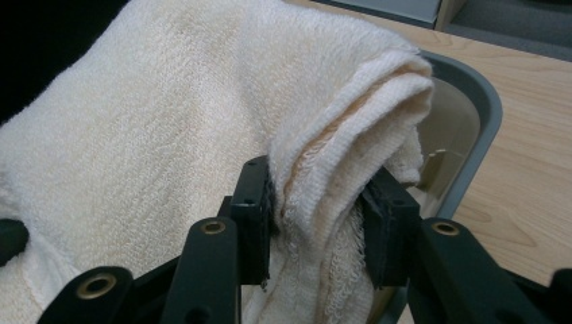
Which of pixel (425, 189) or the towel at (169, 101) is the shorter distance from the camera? The towel at (169, 101).
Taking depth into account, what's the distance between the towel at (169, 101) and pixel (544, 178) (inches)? 9.4 inches.
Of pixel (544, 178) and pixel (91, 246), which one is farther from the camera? Pixel (544, 178).
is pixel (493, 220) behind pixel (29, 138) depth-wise Yes.
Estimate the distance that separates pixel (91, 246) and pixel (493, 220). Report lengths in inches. 8.8 inches.
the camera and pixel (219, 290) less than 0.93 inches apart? No.
